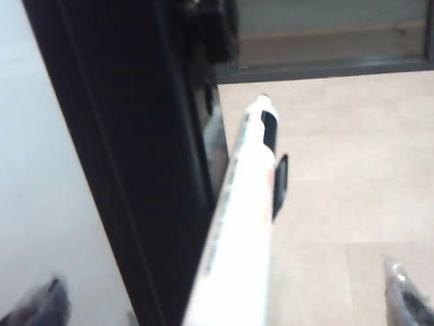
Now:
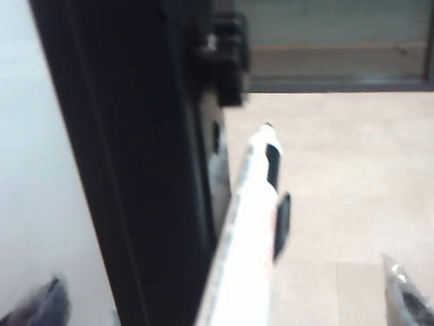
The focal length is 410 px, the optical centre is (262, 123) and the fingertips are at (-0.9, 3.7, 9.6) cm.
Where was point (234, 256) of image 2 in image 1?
[233, 210]
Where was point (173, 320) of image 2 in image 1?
[178, 281]
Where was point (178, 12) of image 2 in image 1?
out of view
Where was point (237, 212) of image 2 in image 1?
[234, 173]
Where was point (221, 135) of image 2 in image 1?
[214, 98]
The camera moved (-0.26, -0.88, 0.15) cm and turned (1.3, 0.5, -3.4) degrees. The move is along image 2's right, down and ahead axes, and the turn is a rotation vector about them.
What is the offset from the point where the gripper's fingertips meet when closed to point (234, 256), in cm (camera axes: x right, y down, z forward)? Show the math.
In image 1: (233, 210)
Lens distortion: small
Without the rotation = (233, 210) rotated by (-1.3, -0.5, 3.4) degrees = (224, 218)
Shift in y = 218 - 256 = -38 px
Pixels from centre = 218 - 123 = 95 px
Depth = (focal length * move down - pixels from centre * move ahead) / shift = (410 * (-0.88) - 95 * 0.15) / (-38) = (-360.8 - 14.25) / (-38) = -375.05 / (-38) = 9.9 cm
Right of the camera = (x - centre x) * depth / focal length = (234 - 262) * 9.9 / 410 = -0.7 cm
Down from the camera = (y - centre y) * depth / focal length = (256 - 123) * 9.9 / 410 = 3.2 cm
Offset = (right, down, depth) - fingertips = (-0.7, 3.2, 9.9) - (-0.9, 3.7, 9.6) = (0.2, -0.5, 0.3) cm
Would the fingertips close on that exact spot? maybe
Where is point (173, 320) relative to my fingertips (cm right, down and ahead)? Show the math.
In image 1: (178, 281)
Lens distortion: small
Without the rotation = (178, 281) rotated by (-1.3, -0.5, 3.4) degrees = (164, 287)
Shift in y = 287 - 320 = -33 px
Pixels from centre = 287 - 123 = 164 px
Depth = (focal length * move down - pixels from centre * move ahead) / shift = (410 * (-0.88) - 164 * 0.15) / (-33) = (-360.8 - 24.6) / (-33) = -385.4 / (-33) = 11.7 cm
Right of the camera = (x - centre x) * depth / focal length = (173 - 262) * 11.7 / 410 = -2.5 cm
Down from the camera = (y - centre y) * depth / focal length = (320 - 123) * 11.7 / 410 = 5.6 cm
Offset = (right, down, depth) - fingertips = (-2.5, 5.6, 11.7) - (-0.9, 3.7, 9.6) = (-1.6, 1.9, 2.1) cm
Would the fingertips close on that exact spot? no
